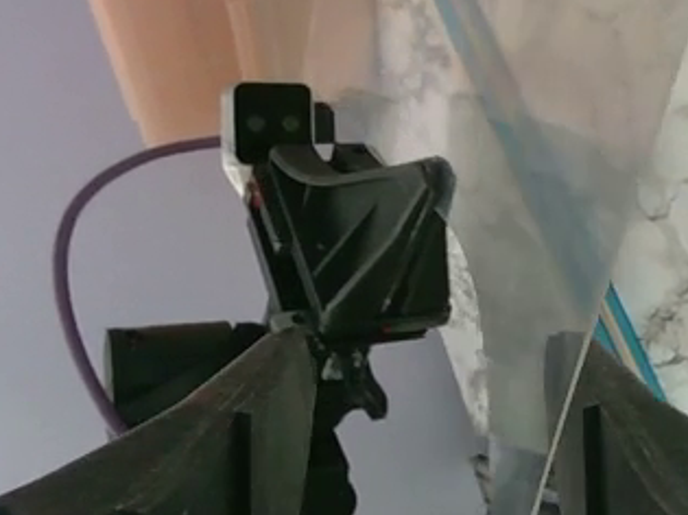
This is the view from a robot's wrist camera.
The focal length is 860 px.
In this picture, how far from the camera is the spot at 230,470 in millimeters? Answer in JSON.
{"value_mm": 98}
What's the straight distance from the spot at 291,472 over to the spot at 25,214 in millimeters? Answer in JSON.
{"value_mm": 838}
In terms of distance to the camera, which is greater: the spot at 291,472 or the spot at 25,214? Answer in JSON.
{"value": "spot at 25,214"}
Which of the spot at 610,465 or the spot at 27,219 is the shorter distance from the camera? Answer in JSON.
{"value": "spot at 610,465"}
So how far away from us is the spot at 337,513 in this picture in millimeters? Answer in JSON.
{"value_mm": 471}
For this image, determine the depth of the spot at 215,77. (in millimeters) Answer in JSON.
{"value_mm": 713}
